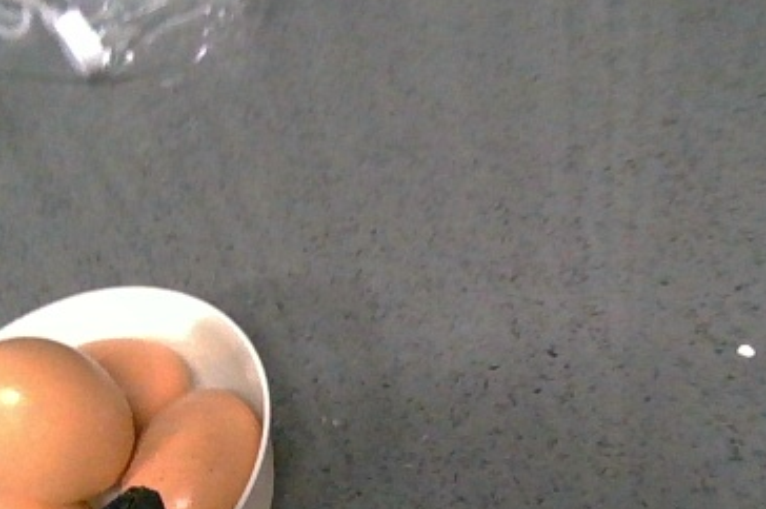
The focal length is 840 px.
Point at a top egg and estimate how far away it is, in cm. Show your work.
Position in the image: (43, 421)
Edge pixels: (18, 489), (66, 346)
Apparent span = √((66 - 18)² + (489 - 346)²) = 151 px
Actual span ≈ 4.0 cm
Distance = focal length × actual span / apparent span = 840 × 4.0 / 151 = 22.3 cm
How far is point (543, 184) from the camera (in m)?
0.347
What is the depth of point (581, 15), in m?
0.418
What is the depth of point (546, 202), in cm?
33.9
